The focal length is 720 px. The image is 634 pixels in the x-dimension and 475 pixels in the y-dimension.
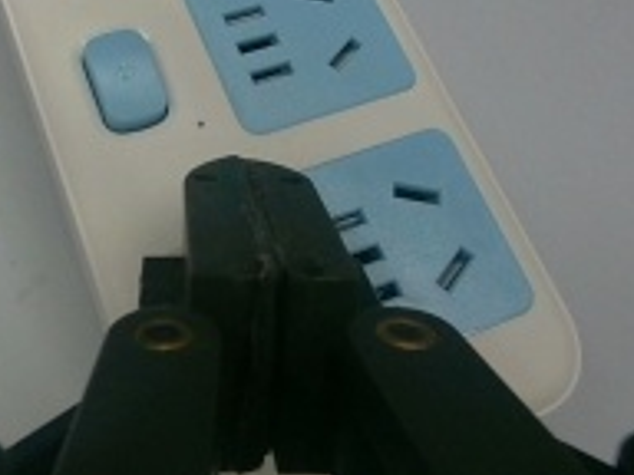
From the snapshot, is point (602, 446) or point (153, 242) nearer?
point (153, 242)

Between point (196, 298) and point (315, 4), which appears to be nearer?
point (196, 298)

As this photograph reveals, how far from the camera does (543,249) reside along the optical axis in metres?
0.163

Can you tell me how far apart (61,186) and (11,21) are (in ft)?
0.108

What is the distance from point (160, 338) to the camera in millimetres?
70

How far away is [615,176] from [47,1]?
5.04 inches

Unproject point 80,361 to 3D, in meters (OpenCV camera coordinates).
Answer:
(-0.044, 0.023, 0.130)

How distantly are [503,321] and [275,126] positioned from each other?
0.157ft

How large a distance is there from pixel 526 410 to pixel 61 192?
3.04 inches

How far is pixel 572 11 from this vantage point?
187 mm

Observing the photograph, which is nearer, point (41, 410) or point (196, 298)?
point (196, 298)

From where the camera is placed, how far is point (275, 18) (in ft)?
0.424

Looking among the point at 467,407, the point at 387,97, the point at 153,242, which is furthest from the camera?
the point at 387,97

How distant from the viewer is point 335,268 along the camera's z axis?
7.7 cm

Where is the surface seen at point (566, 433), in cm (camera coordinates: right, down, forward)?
(4.6, 3.7, 15.1)

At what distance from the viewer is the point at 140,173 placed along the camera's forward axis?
11.4 cm

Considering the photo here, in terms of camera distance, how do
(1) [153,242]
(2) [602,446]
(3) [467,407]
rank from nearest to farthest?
(3) [467,407] → (1) [153,242] → (2) [602,446]

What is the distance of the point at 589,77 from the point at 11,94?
0.134m

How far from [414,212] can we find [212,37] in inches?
1.81

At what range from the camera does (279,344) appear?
0.078 meters

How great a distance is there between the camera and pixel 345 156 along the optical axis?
124 millimetres

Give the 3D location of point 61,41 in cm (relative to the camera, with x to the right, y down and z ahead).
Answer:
(-4.4, -3.4, 11.8)

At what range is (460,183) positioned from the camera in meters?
0.128
